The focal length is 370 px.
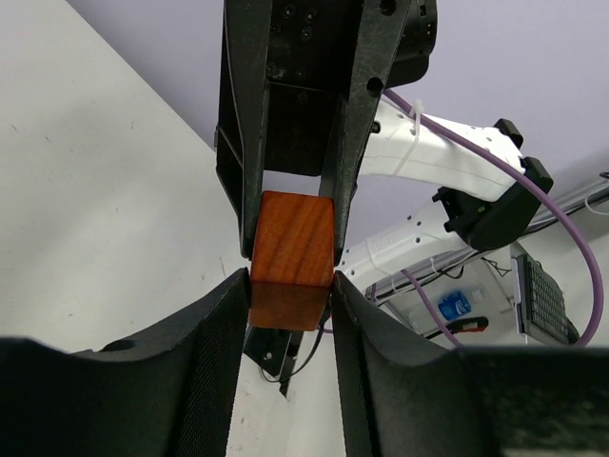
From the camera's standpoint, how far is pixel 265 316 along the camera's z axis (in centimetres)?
14.8

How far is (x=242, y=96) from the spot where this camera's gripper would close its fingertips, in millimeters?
74

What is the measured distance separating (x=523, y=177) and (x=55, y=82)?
0.628 m

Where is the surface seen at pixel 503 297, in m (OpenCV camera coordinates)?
(0.477, 0.158, 0.878)

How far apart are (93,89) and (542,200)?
641 mm

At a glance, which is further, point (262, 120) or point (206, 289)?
point (206, 289)

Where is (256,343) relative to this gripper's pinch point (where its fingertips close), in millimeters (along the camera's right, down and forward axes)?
(-67, 156, 427)

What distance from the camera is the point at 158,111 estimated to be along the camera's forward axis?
686mm

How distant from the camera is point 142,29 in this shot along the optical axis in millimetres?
685

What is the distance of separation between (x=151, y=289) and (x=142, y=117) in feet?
1.063

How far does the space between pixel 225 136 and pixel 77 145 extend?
0.443m

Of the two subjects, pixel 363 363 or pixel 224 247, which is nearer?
pixel 363 363

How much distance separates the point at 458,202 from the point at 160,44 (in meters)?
0.608

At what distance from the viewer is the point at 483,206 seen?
40.5 cm

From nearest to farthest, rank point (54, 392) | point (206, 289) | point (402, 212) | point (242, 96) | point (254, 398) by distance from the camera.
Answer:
point (54, 392)
point (242, 96)
point (254, 398)
point (206, 289)
point (402, 212)

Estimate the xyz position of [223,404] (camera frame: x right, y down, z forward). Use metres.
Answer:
(-0.022, 0.048, 0.103)

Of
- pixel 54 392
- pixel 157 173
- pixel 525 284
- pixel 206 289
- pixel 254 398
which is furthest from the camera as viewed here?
pixel 525 284

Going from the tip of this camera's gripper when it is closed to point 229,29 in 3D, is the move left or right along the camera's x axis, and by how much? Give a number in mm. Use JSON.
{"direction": "left", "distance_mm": 24}

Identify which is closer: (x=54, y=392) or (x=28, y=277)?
(x=54, y=392)

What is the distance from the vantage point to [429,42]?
9.97 inches

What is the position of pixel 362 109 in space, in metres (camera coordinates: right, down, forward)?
(0.025, -0.052, 0.159)

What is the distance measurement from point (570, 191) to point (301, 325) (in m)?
0.766

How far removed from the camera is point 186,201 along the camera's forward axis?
0.627 metres

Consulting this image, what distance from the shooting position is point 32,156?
1.511 ft

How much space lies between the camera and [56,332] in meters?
0.386

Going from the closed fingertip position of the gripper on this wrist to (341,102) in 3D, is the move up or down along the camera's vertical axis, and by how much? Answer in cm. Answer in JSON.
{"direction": "up", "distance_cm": 7.5}

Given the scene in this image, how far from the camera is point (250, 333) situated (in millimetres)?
580
